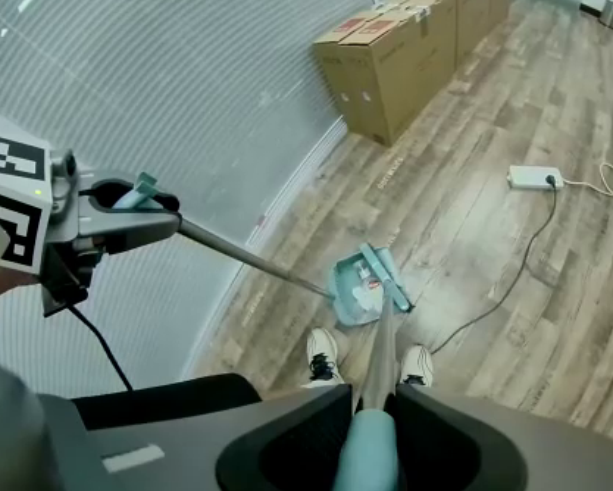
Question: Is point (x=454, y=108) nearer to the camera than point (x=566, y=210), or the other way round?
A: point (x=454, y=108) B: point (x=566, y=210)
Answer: B

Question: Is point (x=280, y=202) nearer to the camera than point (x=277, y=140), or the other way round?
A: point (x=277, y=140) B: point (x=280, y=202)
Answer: A

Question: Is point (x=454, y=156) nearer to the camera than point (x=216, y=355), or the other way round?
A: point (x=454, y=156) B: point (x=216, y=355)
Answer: A

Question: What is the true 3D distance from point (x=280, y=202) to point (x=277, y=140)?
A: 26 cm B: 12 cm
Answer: A

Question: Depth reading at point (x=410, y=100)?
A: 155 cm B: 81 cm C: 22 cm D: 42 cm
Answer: B

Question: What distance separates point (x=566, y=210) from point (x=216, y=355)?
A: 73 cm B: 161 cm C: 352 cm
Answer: B

